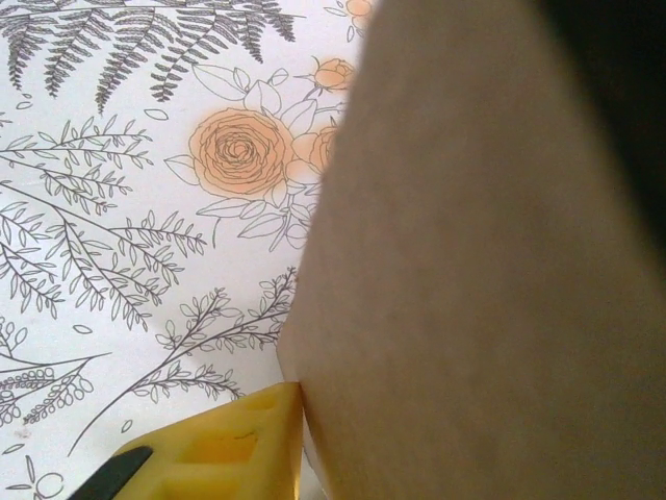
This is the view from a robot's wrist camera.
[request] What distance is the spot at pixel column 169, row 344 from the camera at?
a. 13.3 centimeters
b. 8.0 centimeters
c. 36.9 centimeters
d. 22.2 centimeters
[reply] a
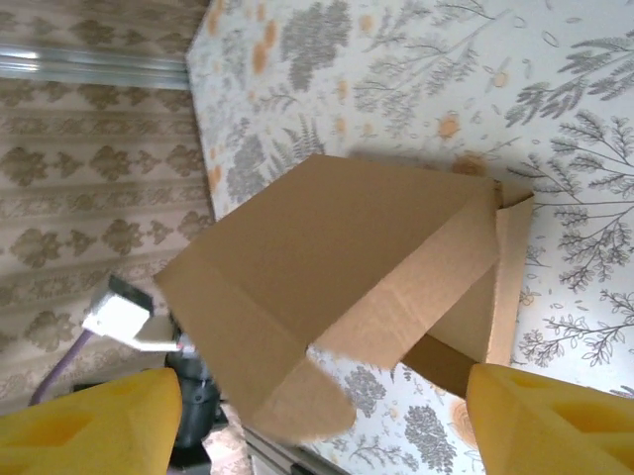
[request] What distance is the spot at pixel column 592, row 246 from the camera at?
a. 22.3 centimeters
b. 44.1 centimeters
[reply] a
